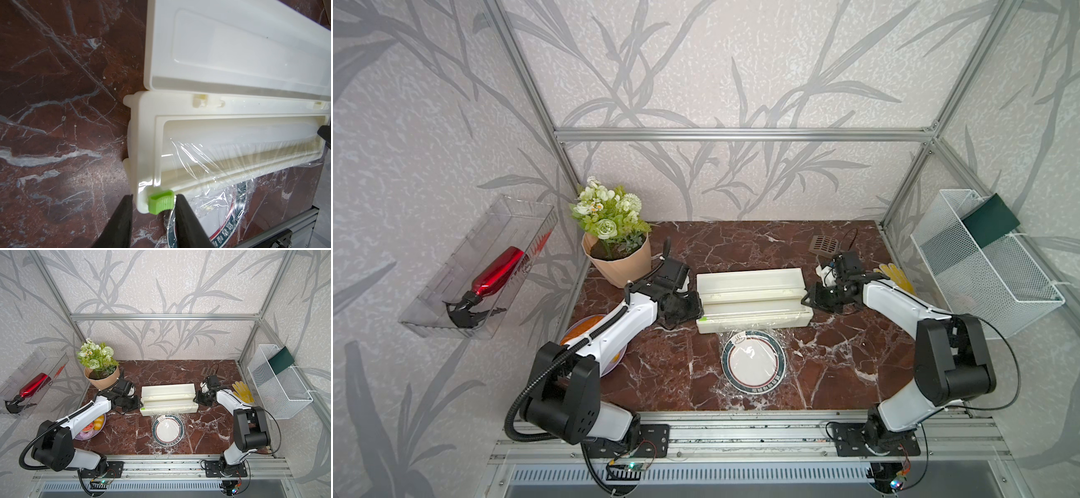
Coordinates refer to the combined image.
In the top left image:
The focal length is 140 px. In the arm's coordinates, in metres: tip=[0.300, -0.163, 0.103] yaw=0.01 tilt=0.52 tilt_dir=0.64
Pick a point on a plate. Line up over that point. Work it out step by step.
Plate: pixel (234, 227)
Where the gripper would land: (146, 190)
Error right in the image: about 0.225 m
Error up in the image: about -0.186 m
Image right, in the arm's axes = (cos(yaw), sin(yaw)) = (cos(0.01), sin(0.01)) = (1.000, 0.010)
Image up, in the arm's axes = (-sin(yaw), cos(yaw)) = (-0.010, 1.000)
Move = error right * image right + error up * image up = 0.225 * (1.000, 0.010) + (-0.186) * (-0.010, 1.000) = (0.227, -0.184) m
New position = tip + move = (0.300, -0.163) + (0.227, -0.184) = (0.527, -0.347) m
Length of the move = sqrt(0.227^2 + (-0.184)^2) = 0.292 m
Lined up before the move (within 0.02 m)? 0.292 >= 0.02, so no
